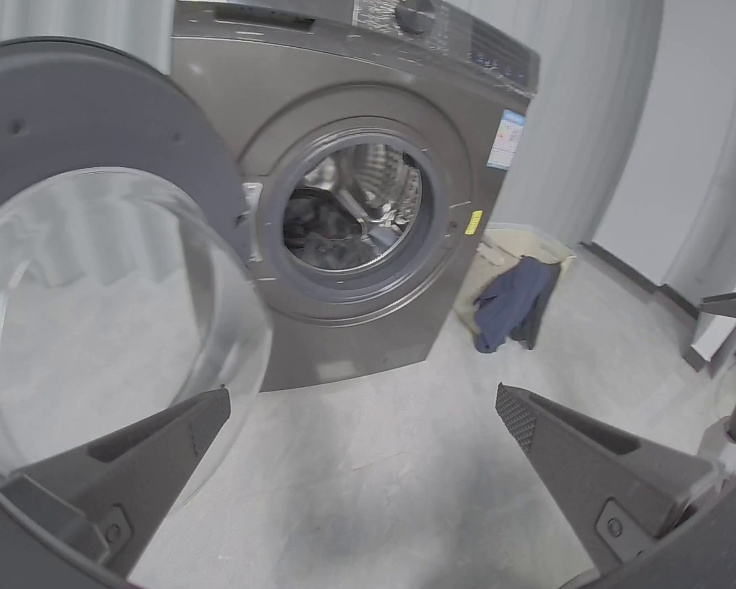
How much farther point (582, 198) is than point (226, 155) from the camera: 1423mm.
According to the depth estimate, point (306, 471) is 568mm from the camera.
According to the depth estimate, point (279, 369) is 629mm from the camera.
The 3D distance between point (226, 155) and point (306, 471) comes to 615mm.
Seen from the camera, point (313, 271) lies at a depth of 570mm.
